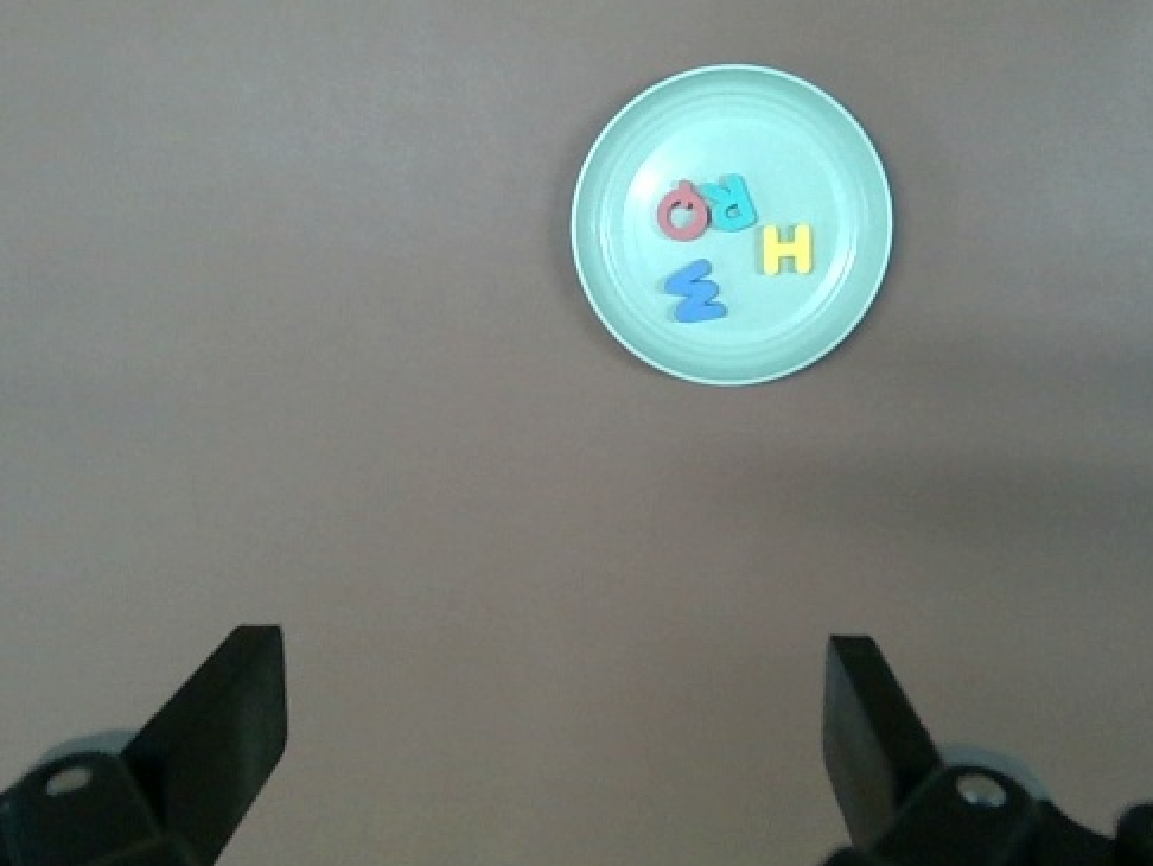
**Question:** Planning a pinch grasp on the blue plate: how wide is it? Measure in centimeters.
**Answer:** 19.9

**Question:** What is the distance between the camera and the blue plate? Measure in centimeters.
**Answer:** 59.4

